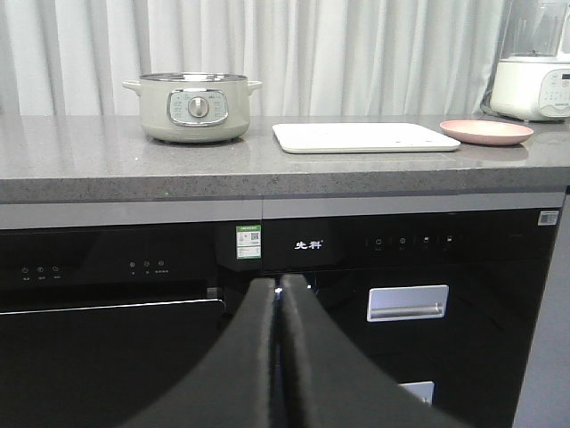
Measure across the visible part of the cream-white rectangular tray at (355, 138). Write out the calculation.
True size ≈ 37.5 cm
Edge pixels: (277, 138), (450, 138)
Size in pixels = 450 - 277 = 173 px
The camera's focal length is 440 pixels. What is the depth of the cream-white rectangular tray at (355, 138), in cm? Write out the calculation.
Depth = focal length · true size / size in pixels = 440 · 37.5 / 173 = 95.4 cm
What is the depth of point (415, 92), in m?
1.378
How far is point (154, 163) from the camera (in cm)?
79.0
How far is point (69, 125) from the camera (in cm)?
113.1
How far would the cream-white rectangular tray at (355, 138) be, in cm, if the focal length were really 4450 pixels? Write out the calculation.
Depth = focal length · true size / size in pixels = 4450 · 37.5 / 173 = 964.6 cm
